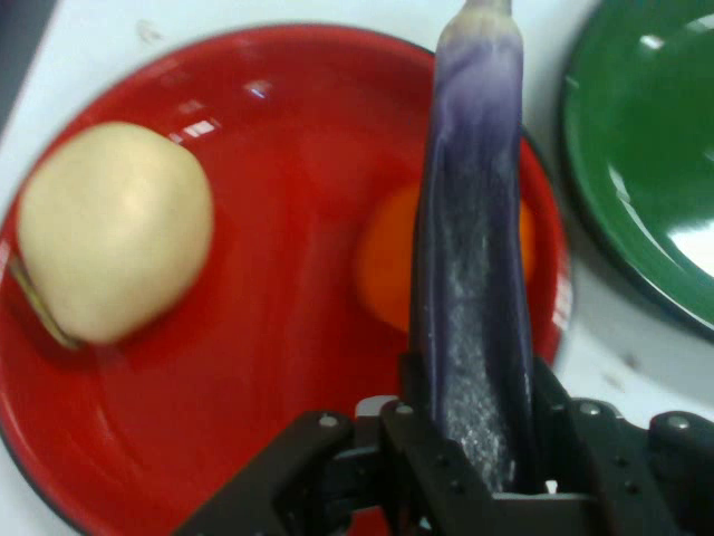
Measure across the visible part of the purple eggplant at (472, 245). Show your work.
Actual size ≈ 2.7 cm
Endpoints: (415, 247), (519, 244)
Size in pixels = √((519 − 415)² + (247 − 244)²) = 104 px
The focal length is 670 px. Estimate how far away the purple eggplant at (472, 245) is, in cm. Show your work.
Distance from the camera = focal length × actual size ÷ size in pixels = 670 × 2.7 ÷ 104 = 17.4 cm
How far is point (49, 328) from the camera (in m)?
0.267
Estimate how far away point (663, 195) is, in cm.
29.8
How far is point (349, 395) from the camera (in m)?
0.288
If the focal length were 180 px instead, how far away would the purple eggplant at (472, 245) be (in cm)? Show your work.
Distance from the camera = focal length × actual size ÷ size in pixels = 180 × 2.7 ÷ 104 = 4.7 cm
